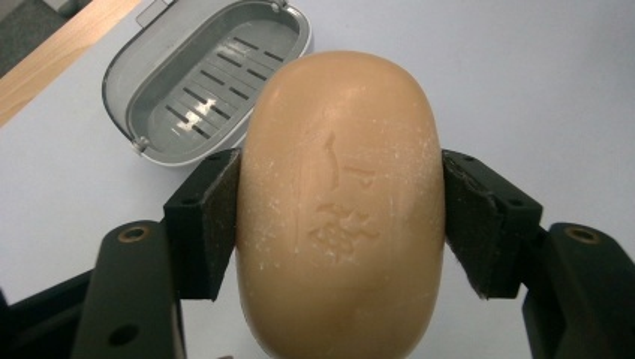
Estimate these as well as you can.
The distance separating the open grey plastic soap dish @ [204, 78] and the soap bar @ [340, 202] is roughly 172 mm.
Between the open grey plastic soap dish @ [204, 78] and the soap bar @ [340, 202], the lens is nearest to the soap bar.
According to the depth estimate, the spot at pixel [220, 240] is 84 mm from the camera.
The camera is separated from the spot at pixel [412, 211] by 86 mm.
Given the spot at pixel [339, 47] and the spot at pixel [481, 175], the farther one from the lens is the spot at pixel [339, 47].
